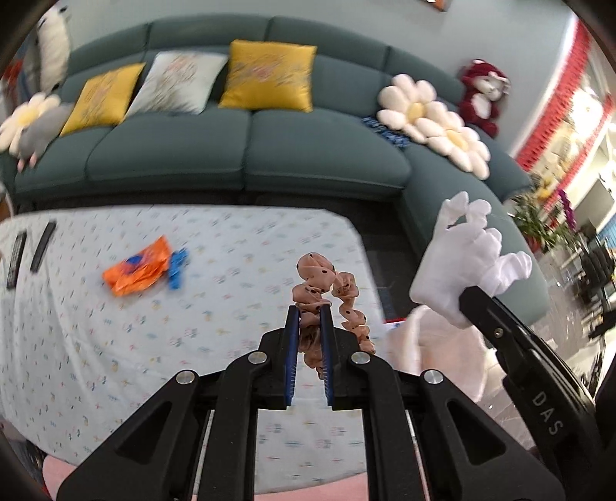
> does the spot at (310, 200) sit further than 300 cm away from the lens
Nope
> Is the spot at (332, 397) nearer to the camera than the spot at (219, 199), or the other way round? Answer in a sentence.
The spot at (332, 397) sits closer.
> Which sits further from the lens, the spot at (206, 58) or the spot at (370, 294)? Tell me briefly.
Looks like the spot at (206, 58).
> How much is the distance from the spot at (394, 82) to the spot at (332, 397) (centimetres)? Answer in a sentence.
The distance is about 153.0 cm.
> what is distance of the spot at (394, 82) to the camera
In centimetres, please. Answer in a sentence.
The spot at (394, 82) sits about 107.5 cm away.
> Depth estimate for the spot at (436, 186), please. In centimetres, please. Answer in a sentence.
The depth is 87.2 cm.
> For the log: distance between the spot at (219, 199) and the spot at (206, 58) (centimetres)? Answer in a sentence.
The distance is about 73.9 cm.
